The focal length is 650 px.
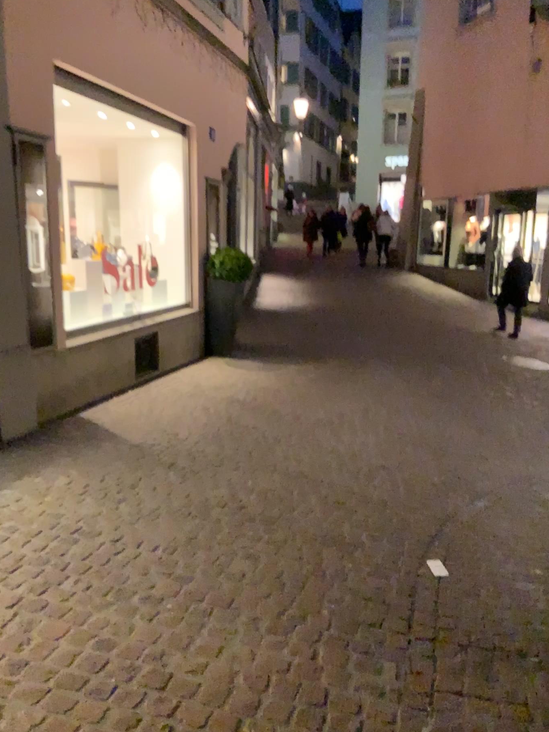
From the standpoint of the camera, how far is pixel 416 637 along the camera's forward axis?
8.13 feet

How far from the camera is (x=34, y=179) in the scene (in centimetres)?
449

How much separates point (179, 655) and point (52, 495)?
1.61 meters

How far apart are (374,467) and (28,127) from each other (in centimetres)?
338

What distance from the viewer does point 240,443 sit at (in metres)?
4.87

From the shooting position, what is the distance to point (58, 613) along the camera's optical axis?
2.43 m

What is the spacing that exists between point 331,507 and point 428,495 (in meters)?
0.79

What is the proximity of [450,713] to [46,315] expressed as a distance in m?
3.74

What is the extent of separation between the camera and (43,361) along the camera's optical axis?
4.63m

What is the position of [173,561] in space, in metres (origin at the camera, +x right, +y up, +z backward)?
(-0.45, -0.88, -2.92)

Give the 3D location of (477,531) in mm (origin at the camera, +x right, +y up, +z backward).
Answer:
(1145, -934, -3670)

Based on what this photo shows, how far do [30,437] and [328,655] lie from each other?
2892mm

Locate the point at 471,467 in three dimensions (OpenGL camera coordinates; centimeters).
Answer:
(151, -78, -497)

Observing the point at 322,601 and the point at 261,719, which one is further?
the point at 322,601

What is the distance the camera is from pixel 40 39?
15.0ft

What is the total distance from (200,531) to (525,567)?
161cm

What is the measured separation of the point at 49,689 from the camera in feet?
6.60

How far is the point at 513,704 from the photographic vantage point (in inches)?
83.1

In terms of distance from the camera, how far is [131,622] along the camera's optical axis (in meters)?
2.41
